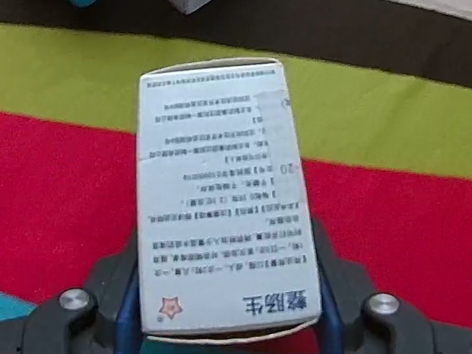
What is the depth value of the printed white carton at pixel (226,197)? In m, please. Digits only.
0.092

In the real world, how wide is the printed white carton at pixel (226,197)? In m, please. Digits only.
0.040

